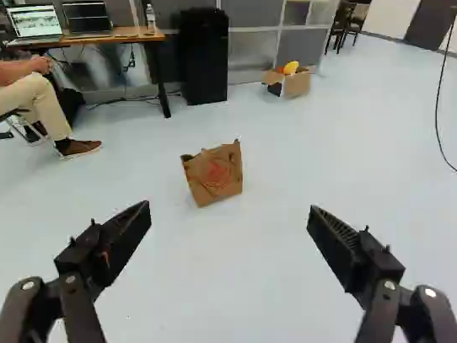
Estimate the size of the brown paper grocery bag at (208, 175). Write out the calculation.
Physical size: about 31.1 cm
Endpoints: (188, 182), (241, 166)
Size in the image = sqrt((241 - 188)^2 + (182 - 166)^2) = 55 px
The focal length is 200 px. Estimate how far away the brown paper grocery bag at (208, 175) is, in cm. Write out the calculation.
Depth = focal length * physical size / size in the image = 200 * 31.1 / 55 = 113.1 cm
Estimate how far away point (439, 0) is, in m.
4.257
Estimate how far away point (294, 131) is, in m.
1.779
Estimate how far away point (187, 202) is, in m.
1.161
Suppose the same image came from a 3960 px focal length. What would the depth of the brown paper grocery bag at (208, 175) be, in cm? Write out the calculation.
Depth = focal length * physical size / size in the image = 3960 * 31.1 / 55 = 2239.2 cm
